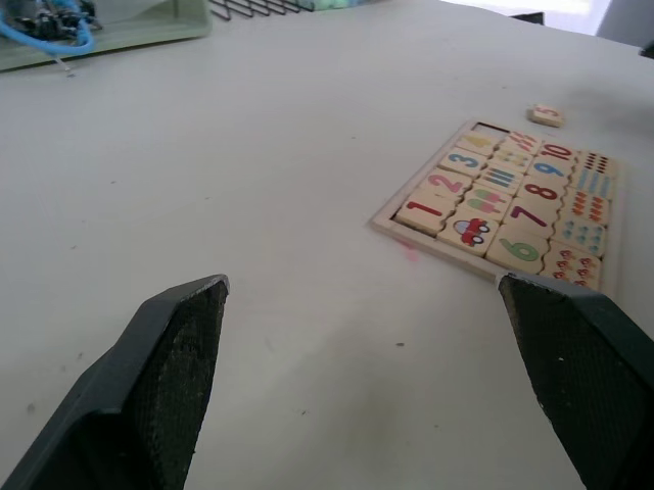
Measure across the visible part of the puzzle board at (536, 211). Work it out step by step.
Physical span ~ 13.5 cm
Edge pixels: (409, 181), (620, 232)
Span in the image = sqrt((620 - 409)**2 + (232 - 181)**2) = 217 px
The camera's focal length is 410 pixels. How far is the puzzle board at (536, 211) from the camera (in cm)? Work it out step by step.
Depth = focal length * physical span / span in the image = 410 * 13.5 / 217 = 25.5 cm
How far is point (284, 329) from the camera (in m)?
0.17
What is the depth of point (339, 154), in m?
0.29
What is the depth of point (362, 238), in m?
0.22
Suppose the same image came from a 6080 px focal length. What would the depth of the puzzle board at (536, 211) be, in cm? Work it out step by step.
Depth = focal length * physical span / span in the image = 6080 * 13.5 / 217 = 378.2 cm
